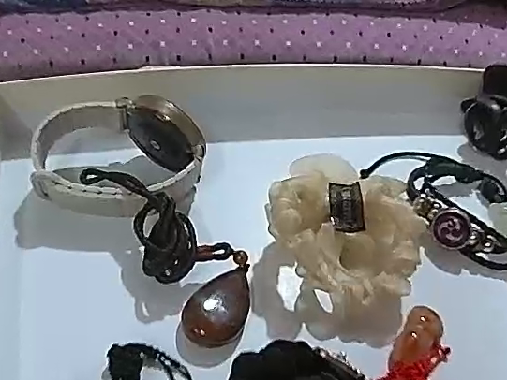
(1) If I put my fingers on the left side of the cream scrunchie, from the camera's view, are they between the cream scrunchie and the brown teardrop pendant?
A. yes
B. no
Solution: A
(2) Which way, left or right, would the brown teardrop pendant travel in the picture if someone kicked it straight away from the cream scrunchie?
A. left
B. right
Solution: A
(3) If you index the photo as a matrix with rows counted from the top, does the white-strapped watch sit in a later row than the cream scrunchie?
A. yes
B. no
Solution: B
(4) If the cream scrunchie rested centered on top of the brown teardrop pendant, would it hide the brown teardrop pendant from a camera looking straight down?
A. no
B. yes
Solution: B
